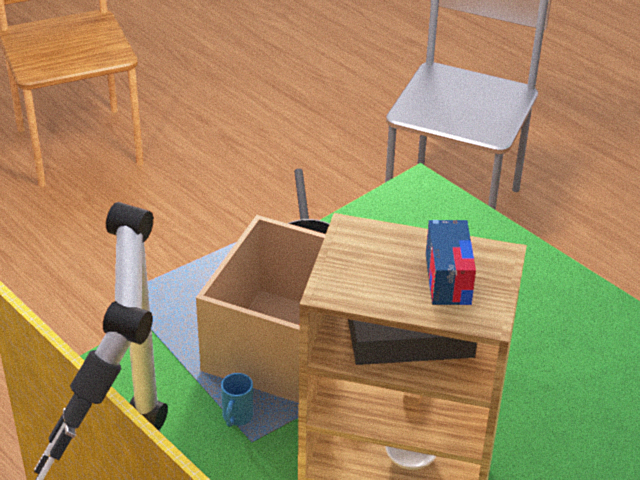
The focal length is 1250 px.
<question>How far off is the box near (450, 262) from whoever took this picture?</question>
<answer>2.02 m</answer>
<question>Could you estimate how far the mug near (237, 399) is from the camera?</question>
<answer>2.58 m</answer>
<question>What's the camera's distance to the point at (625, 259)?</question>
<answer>4.43 m</answer>
